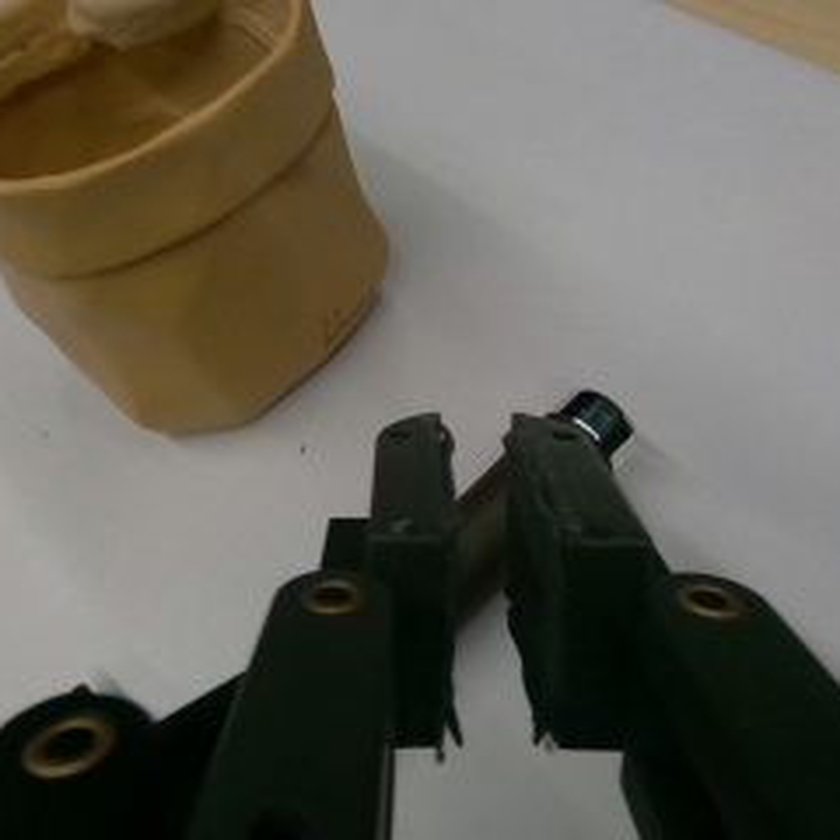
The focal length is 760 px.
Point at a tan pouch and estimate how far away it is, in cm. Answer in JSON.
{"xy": [138, 166], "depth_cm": 11.9}
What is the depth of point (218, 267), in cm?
14.2
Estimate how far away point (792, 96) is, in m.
0.228
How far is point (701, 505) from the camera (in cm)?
16.2
